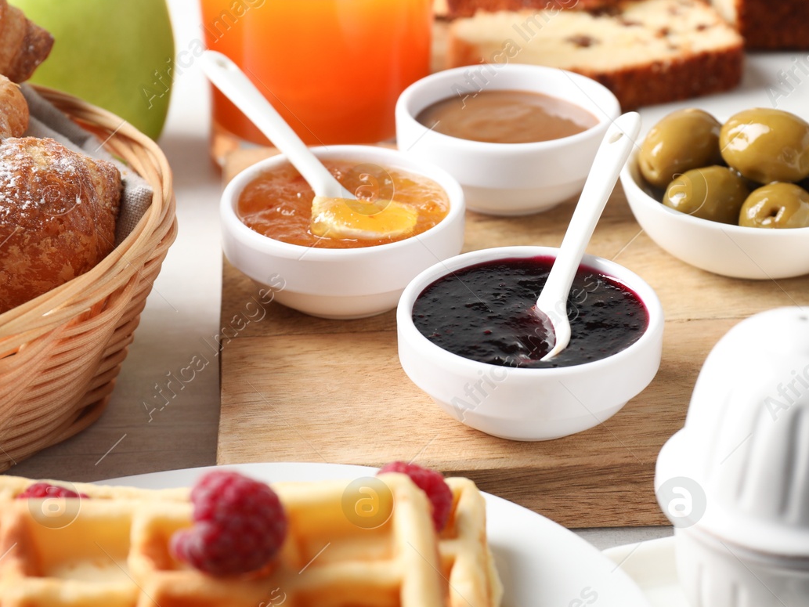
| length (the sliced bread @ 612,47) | 11.1 cm |
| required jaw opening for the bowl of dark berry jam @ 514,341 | 6.8 cm |
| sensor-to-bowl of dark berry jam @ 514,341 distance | 48.6 cm |
